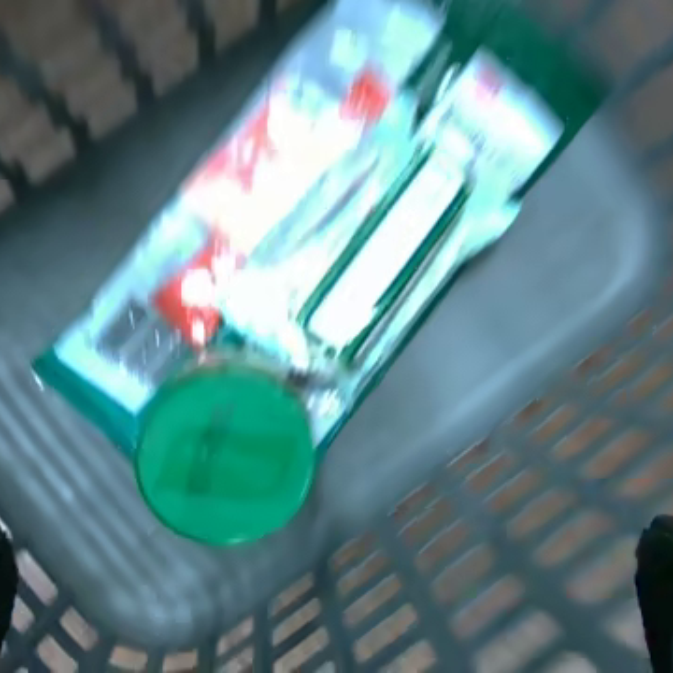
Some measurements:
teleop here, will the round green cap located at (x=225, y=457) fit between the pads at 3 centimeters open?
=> Nope.
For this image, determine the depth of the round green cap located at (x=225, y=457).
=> Its depth is about 21.7 centimeters.
